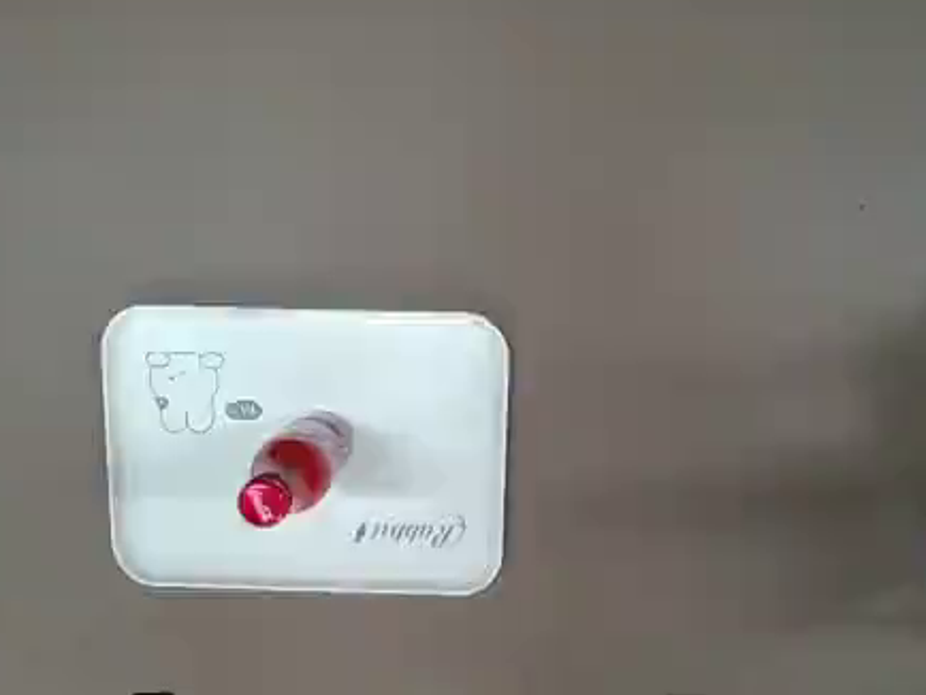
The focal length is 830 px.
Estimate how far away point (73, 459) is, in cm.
64.7
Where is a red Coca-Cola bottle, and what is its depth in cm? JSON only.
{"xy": [299, 461], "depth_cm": 50.6}
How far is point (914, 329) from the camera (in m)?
0.623
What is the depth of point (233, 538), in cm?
65.6
